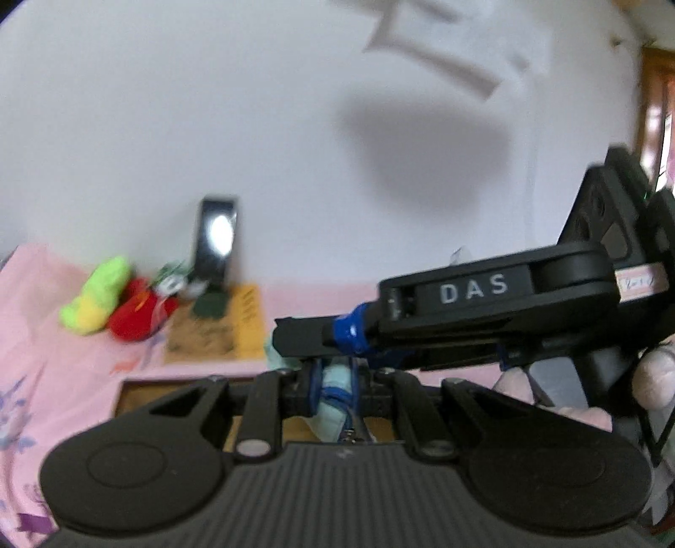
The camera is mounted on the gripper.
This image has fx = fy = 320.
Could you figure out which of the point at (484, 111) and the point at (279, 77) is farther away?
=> It's the point at (484, 111).
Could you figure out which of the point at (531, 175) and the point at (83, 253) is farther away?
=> It's the point at (531, 175).
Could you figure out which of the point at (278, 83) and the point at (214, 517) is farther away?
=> It's the point at (278, 83).
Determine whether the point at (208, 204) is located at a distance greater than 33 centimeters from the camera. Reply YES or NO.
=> YES
